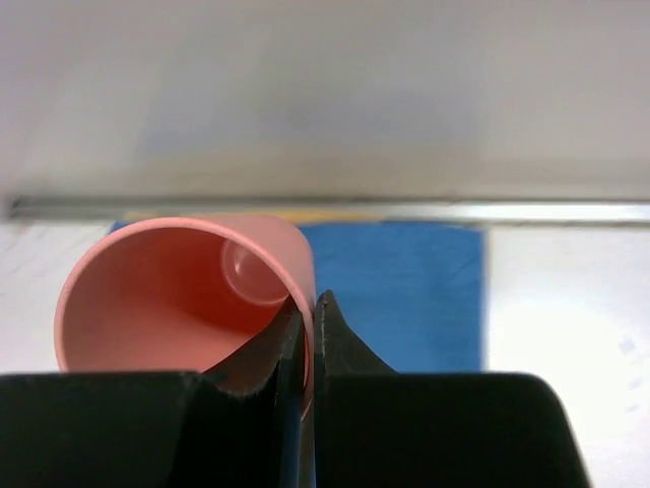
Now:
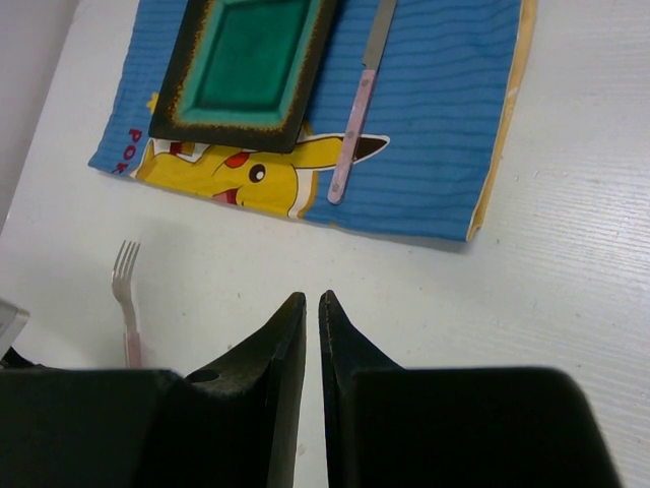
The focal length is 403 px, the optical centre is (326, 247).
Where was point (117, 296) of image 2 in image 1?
out of view
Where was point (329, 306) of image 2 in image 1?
on the gripper
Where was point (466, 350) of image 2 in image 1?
out of view
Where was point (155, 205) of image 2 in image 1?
out of view
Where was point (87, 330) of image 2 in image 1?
out of view
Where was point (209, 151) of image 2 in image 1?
out of view
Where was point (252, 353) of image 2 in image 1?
on the gripper
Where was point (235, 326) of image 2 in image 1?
out of view
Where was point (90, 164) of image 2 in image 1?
out of view
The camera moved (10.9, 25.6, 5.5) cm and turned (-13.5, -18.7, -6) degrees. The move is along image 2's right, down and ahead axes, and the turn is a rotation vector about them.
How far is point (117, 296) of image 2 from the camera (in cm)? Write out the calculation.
Same point in image 1: out of view, so can't triangulate
Estimated depth ≈ 43.9 cm
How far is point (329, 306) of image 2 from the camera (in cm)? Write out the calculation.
Same point in image 1: it moves with the camera, so can't triangulate
Estimated depth ≈ 12.4 cm
